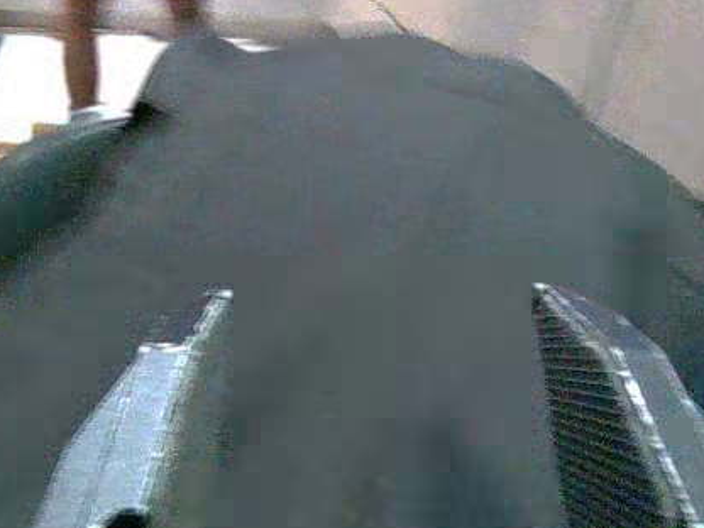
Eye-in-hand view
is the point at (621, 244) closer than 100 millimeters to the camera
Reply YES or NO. NO
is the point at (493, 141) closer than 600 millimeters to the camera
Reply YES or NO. YES
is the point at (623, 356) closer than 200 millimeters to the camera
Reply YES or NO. YES
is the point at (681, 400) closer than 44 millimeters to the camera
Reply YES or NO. NO
